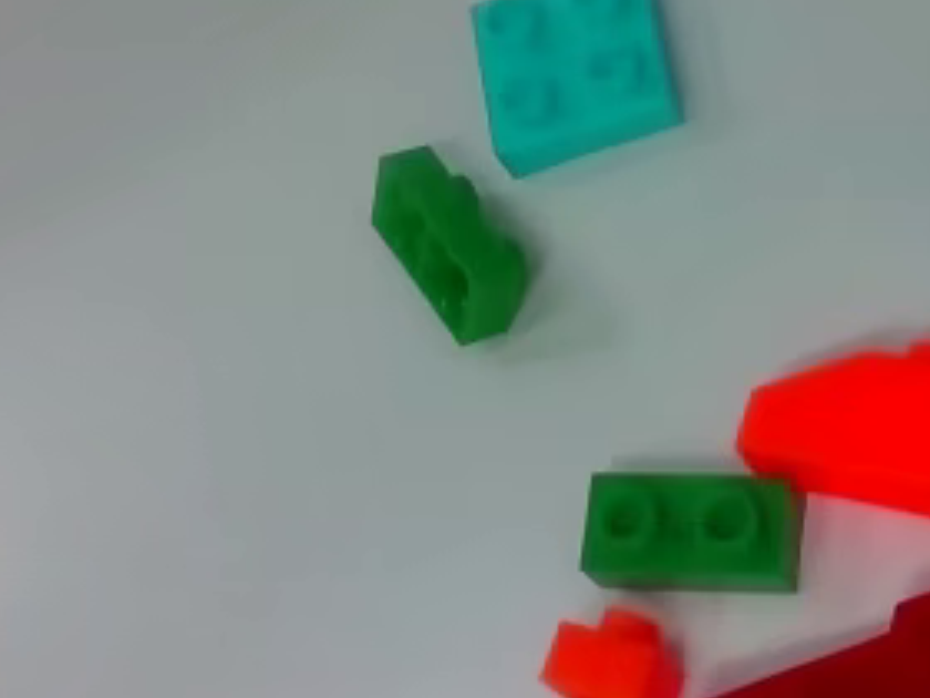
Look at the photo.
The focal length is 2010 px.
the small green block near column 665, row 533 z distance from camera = 29.9cm
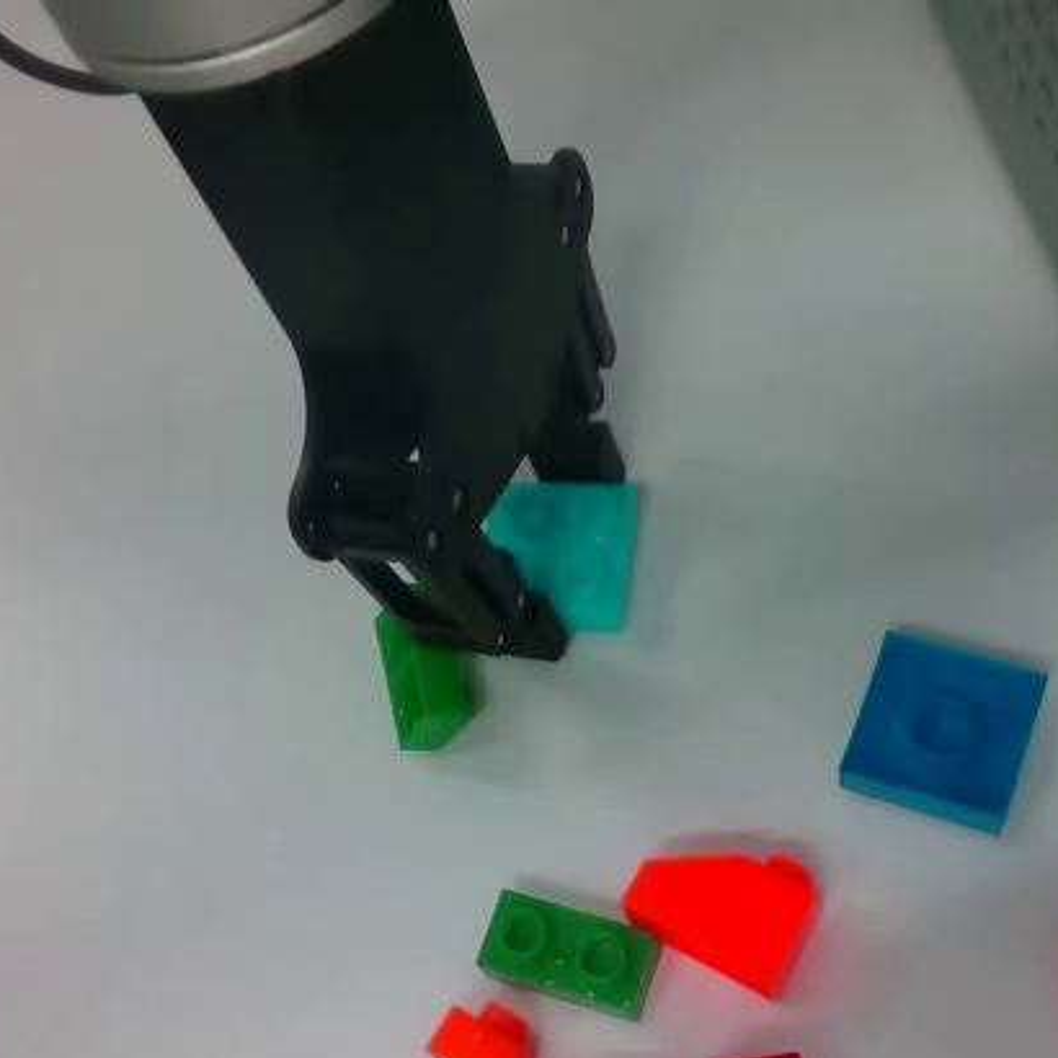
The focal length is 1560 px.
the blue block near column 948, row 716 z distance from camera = 30.1cm
